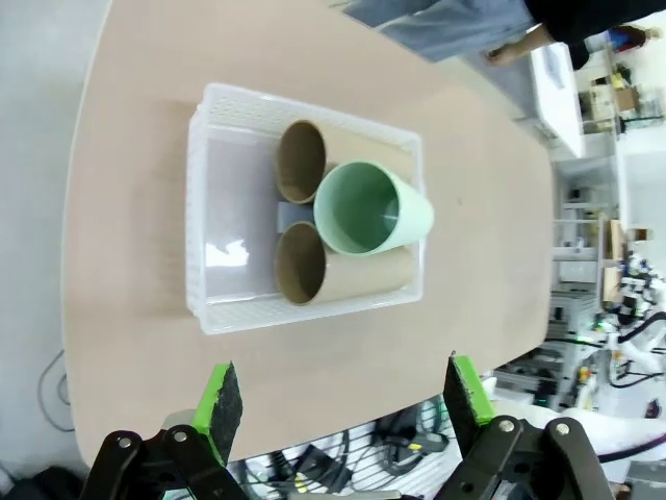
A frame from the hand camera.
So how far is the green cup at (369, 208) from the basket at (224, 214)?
5.9 in or so.
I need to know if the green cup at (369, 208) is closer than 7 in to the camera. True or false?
False.
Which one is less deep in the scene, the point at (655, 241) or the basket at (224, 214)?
the basket at (224, 214)
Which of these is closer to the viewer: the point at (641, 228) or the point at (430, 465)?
The point at (430, 465) sits closer.
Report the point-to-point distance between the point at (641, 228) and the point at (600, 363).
I'd say 93.8 in.
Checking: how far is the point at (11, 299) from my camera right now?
Its depth is about 29.5 in.
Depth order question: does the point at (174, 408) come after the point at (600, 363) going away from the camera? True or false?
False.
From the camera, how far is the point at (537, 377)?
Its depth is about 85.0 in.
